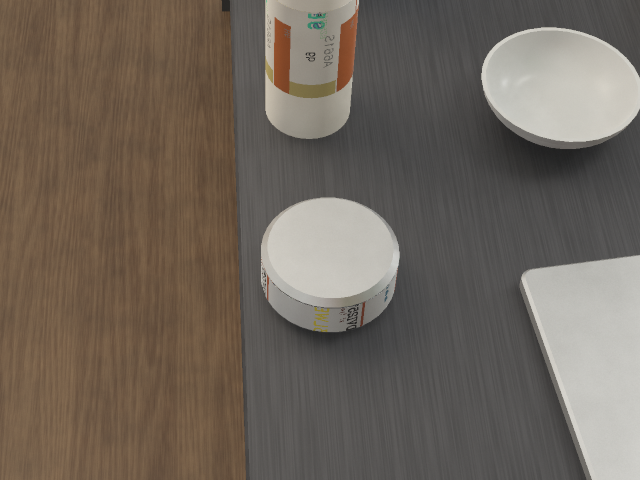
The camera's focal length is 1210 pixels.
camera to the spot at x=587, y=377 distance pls about 712 mm
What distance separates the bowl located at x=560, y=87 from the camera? about 872 mm
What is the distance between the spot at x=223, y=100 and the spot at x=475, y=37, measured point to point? about 1070 mm
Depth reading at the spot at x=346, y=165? about 823 mm
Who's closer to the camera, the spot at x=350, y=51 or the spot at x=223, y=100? the spot at x=350, y=51
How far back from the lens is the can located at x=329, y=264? about 727 mm
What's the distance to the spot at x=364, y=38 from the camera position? about 902 mm
